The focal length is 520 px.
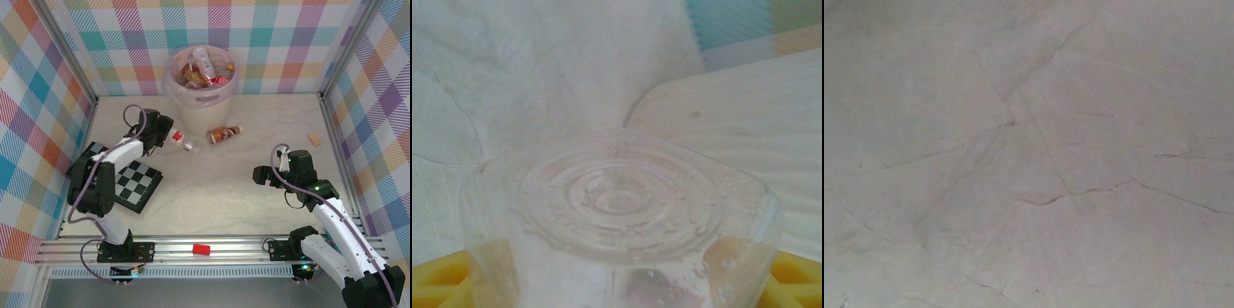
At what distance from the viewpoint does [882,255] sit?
32.7cm

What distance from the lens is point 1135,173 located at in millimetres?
251

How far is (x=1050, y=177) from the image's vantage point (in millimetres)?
277

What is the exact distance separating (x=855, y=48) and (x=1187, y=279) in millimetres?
288

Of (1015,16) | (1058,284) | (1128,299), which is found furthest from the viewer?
(1015,16)

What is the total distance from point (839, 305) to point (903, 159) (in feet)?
0.331

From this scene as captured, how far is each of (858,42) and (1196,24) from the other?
24.6 centimetres

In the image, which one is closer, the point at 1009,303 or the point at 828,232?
the point at 1009,303

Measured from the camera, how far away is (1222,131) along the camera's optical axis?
232 millimetres

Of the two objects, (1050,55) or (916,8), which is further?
(916,8)

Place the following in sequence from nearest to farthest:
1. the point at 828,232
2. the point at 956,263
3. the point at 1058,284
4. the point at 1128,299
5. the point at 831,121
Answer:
1. the point at 1128,299
2. the point at 1058,284
3. the point at 956,263
4. the point at 828,232
5. the point at 831,121

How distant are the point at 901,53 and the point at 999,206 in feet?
0.457

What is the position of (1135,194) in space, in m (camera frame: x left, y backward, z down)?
(-0.052, -0.248, 0.020)

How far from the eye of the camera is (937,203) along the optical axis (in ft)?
1.031

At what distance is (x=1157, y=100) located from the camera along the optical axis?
10.01 inches

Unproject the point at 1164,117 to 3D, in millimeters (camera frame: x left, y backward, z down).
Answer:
(-67, -250, -18)

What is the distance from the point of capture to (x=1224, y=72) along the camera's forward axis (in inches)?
9.42

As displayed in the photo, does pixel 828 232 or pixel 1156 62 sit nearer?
pixel 1156 62

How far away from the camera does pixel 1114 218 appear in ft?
0.822

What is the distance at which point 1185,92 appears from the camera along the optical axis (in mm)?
248

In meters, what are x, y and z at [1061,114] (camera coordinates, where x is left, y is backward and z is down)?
(-0.018, -0.283, -0.021)

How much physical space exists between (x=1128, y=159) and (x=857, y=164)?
193 millimetres

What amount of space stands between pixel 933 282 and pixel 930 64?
0.455 ft
